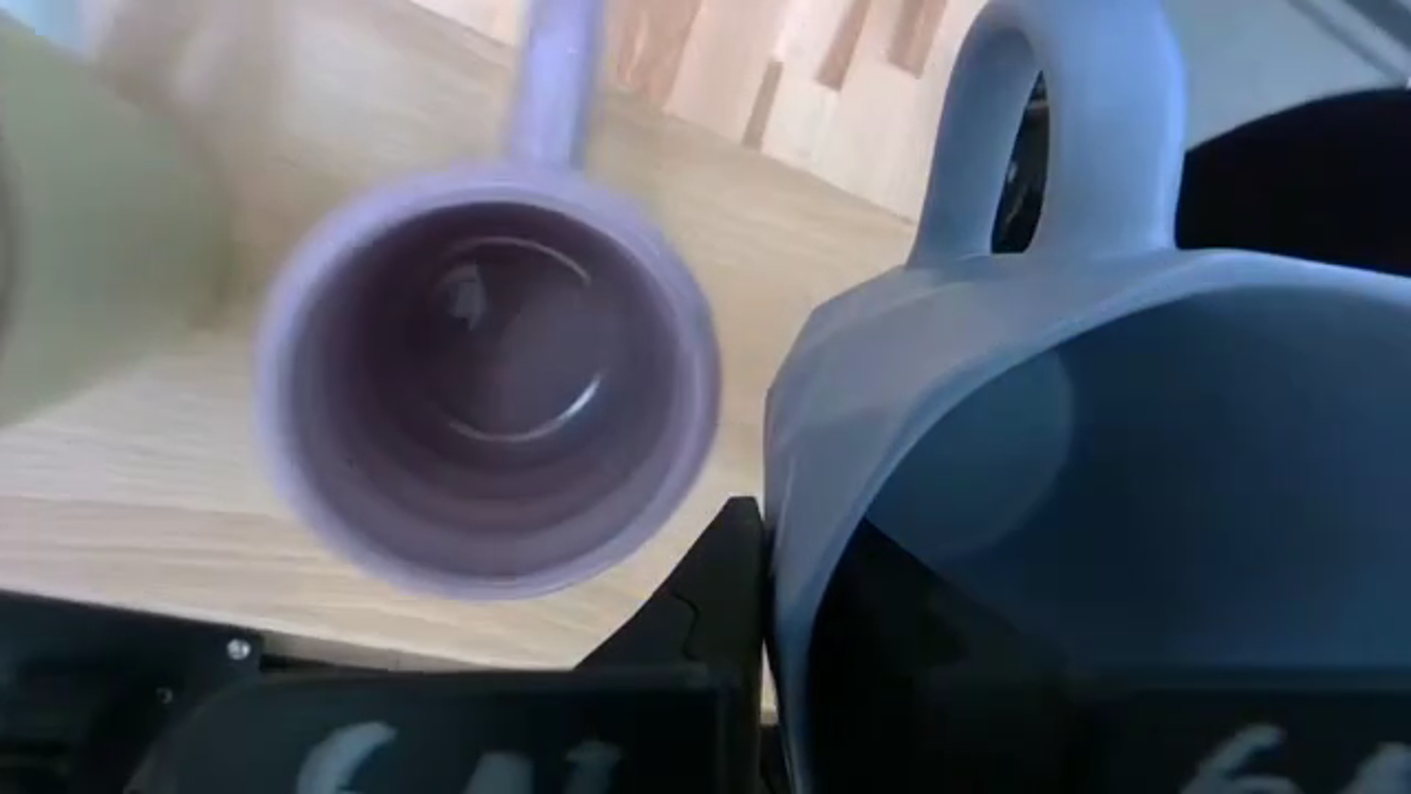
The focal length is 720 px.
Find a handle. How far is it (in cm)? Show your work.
Location: (556, 62)
Edges: (520, 75), (594, 86)
Size in the image = sqrt((594 - 520)^2 + (86 - 75)^2) = 75 px
Actual size ≈ 2.2 cm
Distance = focal length * actual size / size in the image = 720 * 2.2 / 75 = 21.1 cm
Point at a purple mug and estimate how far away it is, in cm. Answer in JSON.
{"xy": [492, 353], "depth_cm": 21.2}
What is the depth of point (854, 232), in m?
0.26
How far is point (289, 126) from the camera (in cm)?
19.9
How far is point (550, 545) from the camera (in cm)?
14.7
